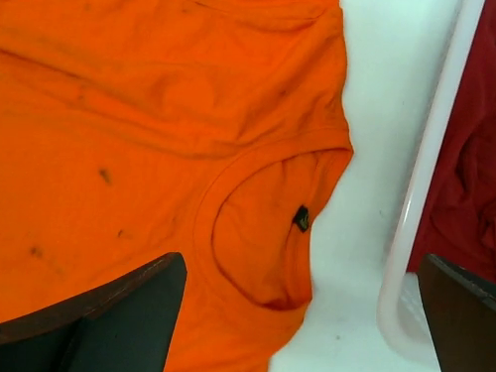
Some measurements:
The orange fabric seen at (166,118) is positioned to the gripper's left.
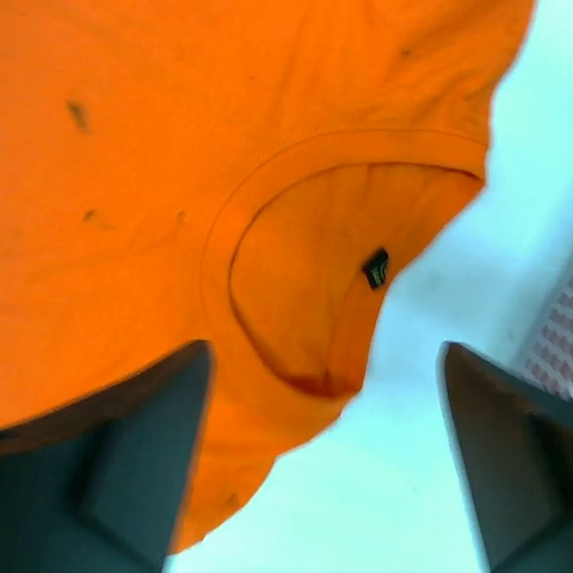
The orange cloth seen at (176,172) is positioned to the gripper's left.
